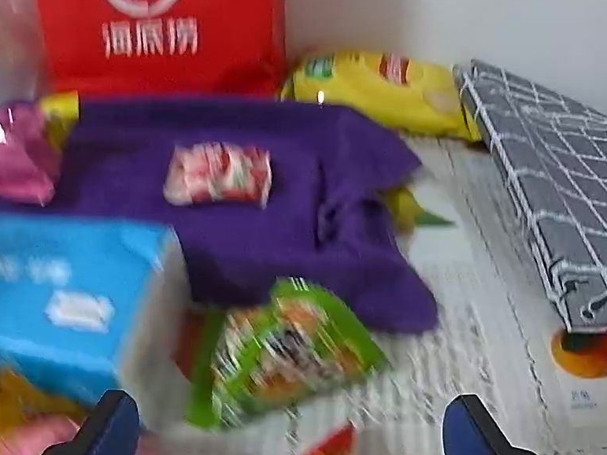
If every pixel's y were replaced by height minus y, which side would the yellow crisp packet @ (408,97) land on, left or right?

right

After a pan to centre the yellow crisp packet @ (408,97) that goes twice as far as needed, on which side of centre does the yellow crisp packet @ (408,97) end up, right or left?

left

